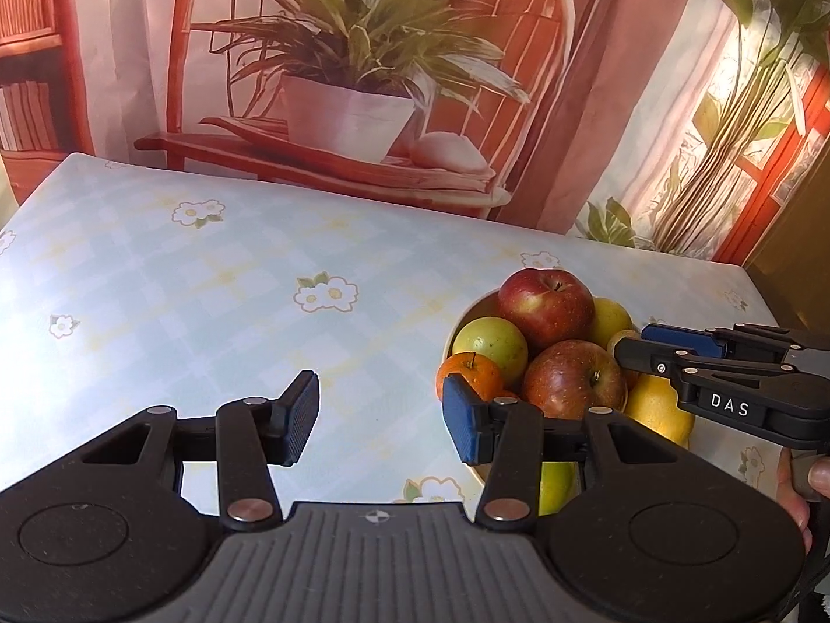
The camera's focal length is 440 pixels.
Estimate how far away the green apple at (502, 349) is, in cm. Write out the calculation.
Real span: about 4.5 cm
Opposite edges: (463, 326), (526, 364)
Span in the image = sqrt((526 - 463)^2 + (364 - 326)^2) = 74 px
Distance from the camera = focal length * real span / span in the image = 440 * 4.5 / 74 = 26.8 cm
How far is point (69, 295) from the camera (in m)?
0.264
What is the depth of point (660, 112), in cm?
42.5
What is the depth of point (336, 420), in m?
0.248
